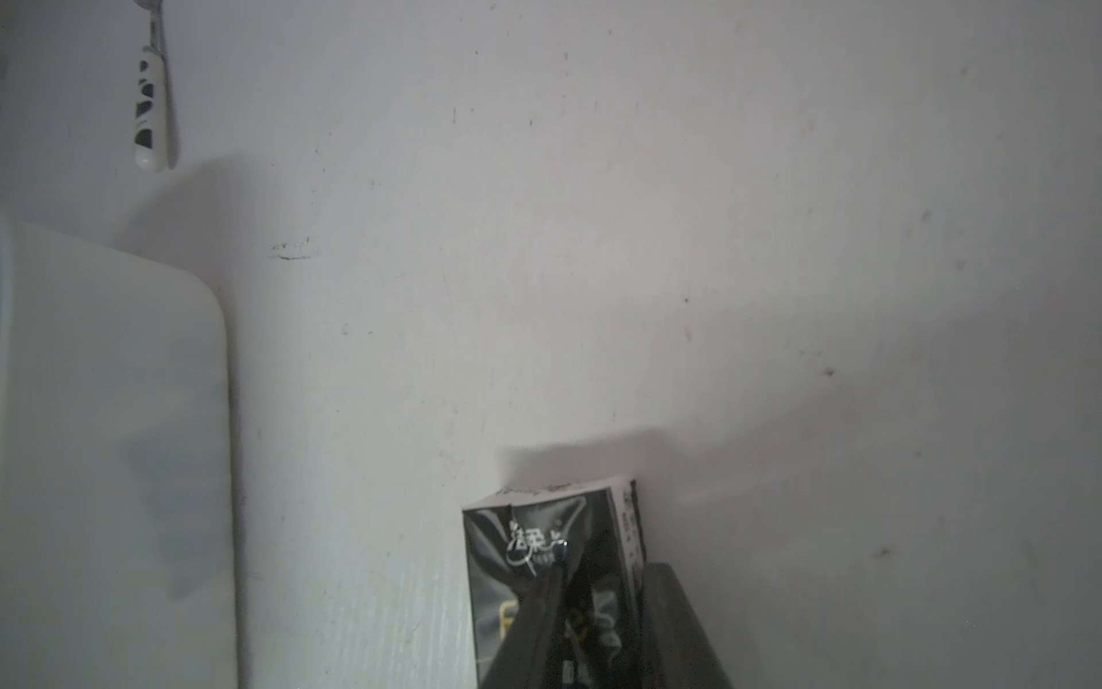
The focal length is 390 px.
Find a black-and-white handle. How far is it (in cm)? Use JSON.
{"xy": [151, 127], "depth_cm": 22.2}
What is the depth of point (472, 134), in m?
0.138
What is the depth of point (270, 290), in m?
0.177
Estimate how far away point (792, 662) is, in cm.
9.0
